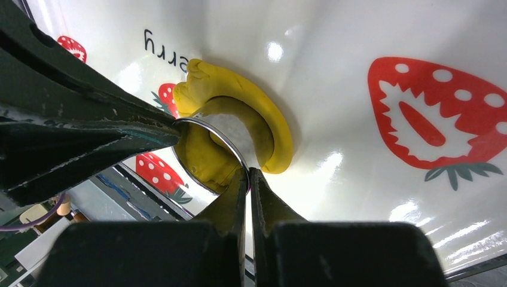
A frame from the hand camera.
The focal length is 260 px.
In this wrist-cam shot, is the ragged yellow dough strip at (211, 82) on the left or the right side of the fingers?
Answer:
Left
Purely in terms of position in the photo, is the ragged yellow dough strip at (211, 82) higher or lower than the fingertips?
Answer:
Higher
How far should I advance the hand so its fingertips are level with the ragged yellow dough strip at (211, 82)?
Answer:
0.041 meters
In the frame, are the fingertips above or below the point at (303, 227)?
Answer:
Above
